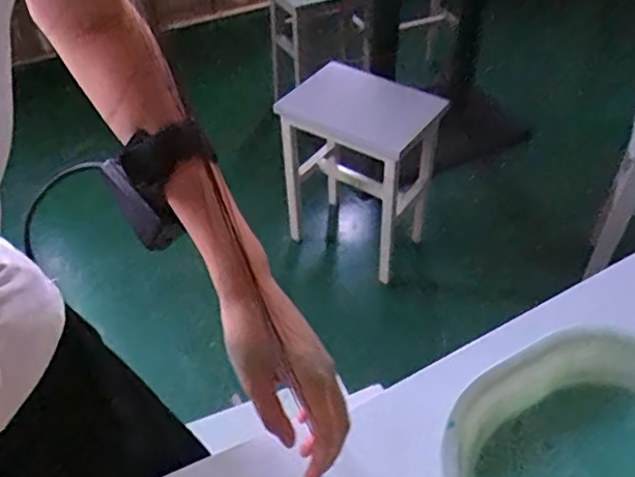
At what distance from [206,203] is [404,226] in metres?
1.304

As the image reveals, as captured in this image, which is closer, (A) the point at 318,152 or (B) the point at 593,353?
(B) the point at 593,353

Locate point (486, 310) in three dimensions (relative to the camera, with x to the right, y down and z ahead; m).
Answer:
(0.437, 0.186, 1.579)

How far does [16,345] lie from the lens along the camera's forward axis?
389 mm

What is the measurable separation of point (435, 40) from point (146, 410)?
163.6 centimetres

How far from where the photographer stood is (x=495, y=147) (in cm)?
168.0

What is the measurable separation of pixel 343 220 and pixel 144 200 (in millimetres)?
1297

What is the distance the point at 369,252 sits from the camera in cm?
166.0

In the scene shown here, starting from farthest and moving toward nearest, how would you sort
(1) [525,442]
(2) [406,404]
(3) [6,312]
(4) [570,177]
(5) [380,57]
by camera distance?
(5) [380,57], (4) [570,177], (2) [406,404], (1) [525,442], (3) [6,312]

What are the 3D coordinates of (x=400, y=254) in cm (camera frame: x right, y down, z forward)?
(22.7, 4.4, 167.4)

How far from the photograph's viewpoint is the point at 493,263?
159.5 cm

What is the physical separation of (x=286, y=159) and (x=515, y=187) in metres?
0.607

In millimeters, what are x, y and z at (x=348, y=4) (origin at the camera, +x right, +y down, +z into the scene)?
(97, -728, 1915)

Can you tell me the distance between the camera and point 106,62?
392mm

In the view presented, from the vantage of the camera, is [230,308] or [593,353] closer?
[230,308]

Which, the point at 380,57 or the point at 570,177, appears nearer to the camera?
the point at 570,177

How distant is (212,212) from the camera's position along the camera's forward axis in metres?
0.398

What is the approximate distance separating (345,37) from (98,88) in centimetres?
164.5

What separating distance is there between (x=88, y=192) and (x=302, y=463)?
571 mm

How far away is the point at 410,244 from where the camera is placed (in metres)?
1.658

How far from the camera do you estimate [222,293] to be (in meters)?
0.396

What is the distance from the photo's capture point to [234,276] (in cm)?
39.5

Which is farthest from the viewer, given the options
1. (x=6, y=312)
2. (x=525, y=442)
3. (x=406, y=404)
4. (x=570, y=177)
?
(x=570, y=177)
